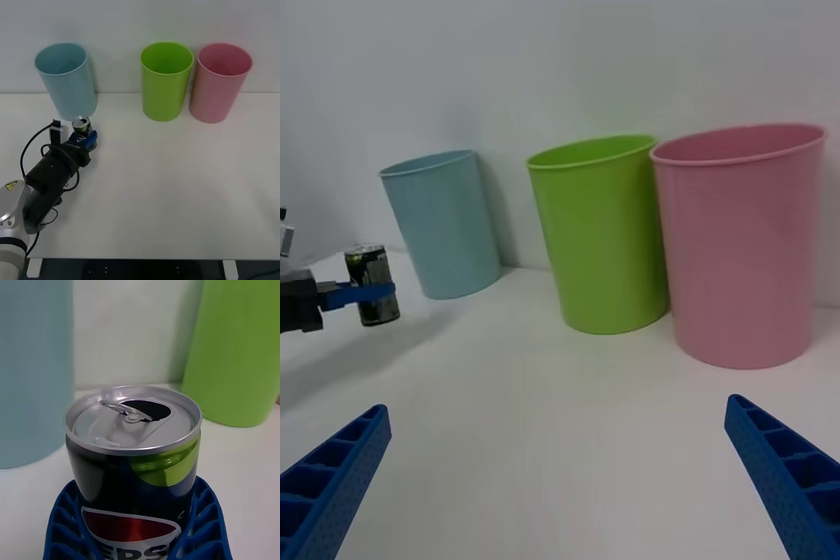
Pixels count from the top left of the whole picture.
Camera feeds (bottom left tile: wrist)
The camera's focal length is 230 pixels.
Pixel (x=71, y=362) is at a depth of 9 inches.
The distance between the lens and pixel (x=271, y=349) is 11 inches.
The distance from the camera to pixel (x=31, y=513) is 8 inches.
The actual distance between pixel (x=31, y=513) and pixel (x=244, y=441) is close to 11 inches.
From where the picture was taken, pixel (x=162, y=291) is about 13 inches away.
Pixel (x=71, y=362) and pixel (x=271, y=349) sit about 9 inches from each other.
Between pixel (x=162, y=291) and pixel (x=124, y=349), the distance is 4 inches.
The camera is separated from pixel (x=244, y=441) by 13 inches.
